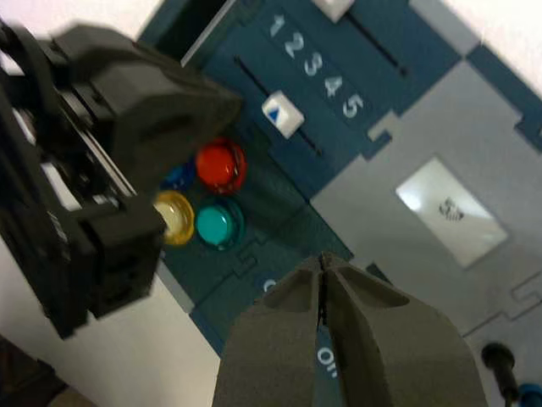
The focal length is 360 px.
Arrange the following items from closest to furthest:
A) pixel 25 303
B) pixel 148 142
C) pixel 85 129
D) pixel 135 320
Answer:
1. pixel 85 129
2. pixel 148 142
3. pixel 135 320
4. pixel 25 303

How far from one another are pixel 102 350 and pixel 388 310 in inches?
15.27

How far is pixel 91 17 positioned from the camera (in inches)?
13.45

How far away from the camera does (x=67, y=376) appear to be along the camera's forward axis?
41.7 centimetres

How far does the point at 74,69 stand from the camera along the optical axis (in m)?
0.150

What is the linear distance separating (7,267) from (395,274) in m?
0.436

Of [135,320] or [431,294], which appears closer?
[431,294]

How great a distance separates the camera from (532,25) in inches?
8.00

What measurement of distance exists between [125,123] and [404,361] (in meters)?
0.133

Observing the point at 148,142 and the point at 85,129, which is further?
the point at 148,142

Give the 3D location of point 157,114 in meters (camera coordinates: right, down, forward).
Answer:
(-0.049, -0.039, 0.163)

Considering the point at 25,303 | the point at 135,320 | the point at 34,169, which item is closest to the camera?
the point at 34,169

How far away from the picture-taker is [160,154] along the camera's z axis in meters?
0.187

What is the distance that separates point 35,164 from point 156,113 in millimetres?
61

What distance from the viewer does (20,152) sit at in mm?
112

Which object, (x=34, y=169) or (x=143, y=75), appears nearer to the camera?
(x=34, y=169)

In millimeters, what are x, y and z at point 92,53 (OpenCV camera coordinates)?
(-73, -62, 153)

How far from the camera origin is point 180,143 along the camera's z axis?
19.7cm

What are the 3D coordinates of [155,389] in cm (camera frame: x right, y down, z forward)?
(-11.3, 18.4, 36.4)

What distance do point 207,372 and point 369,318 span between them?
0.295 m

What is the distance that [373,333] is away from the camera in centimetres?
7.5

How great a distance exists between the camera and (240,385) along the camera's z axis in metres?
0.070

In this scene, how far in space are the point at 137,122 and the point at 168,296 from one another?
0.743ft
